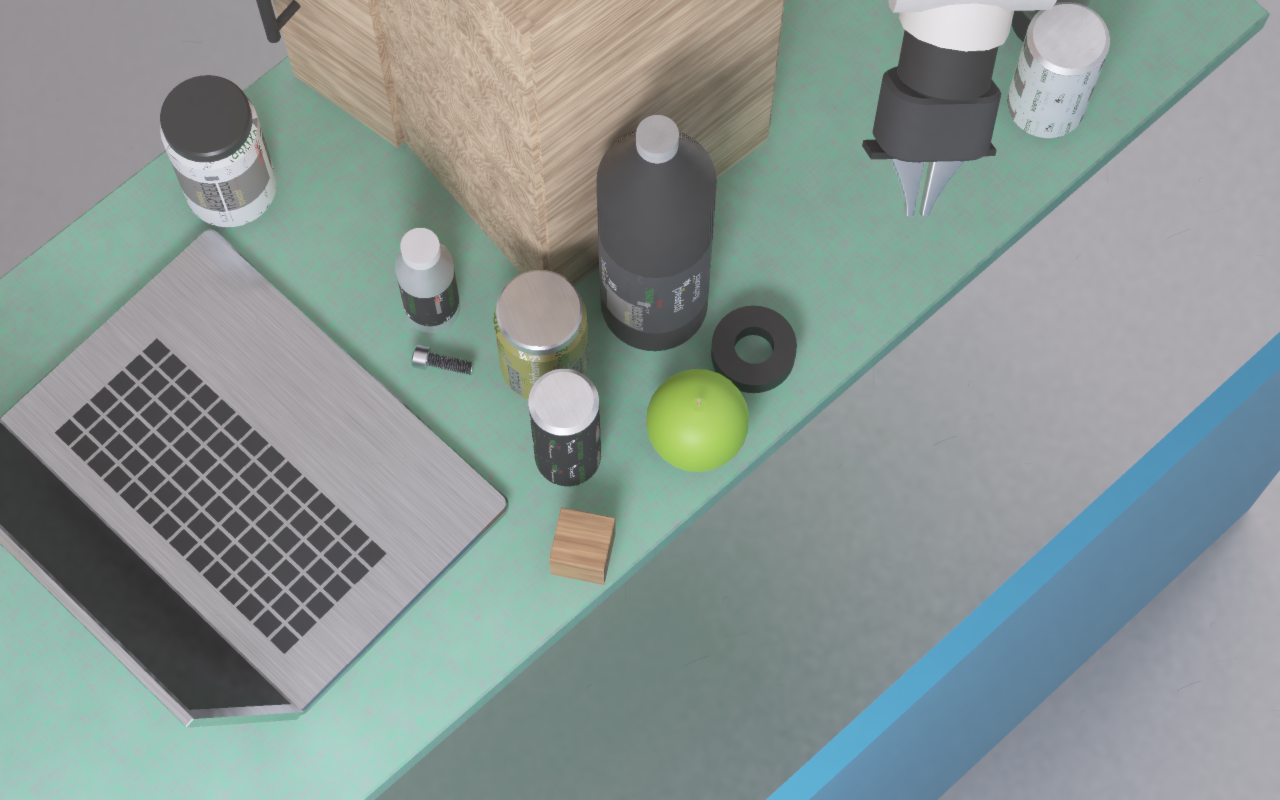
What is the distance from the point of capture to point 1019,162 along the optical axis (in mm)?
2082

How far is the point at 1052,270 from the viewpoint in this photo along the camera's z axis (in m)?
2.992

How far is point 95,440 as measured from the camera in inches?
78.16

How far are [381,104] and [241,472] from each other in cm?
31.7

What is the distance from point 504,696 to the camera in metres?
2.815

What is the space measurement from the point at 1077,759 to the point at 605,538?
1.050 m

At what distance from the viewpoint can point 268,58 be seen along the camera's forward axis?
10.125ft

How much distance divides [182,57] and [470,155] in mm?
1258

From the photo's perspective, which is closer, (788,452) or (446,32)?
(446,32)

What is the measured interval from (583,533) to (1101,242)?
1267 mm

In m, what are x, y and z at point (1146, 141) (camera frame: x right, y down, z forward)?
(0.619, -0.316, 3.050)

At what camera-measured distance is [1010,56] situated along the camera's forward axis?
2116 mm

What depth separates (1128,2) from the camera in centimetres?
213.3

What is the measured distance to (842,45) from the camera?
2.119 metres

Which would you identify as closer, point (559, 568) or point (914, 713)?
point (914, 713)

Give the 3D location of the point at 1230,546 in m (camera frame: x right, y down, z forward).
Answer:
(0.680, 0.169, 2.876)

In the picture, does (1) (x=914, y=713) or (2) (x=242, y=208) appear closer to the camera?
(1) (x=914, y=713)
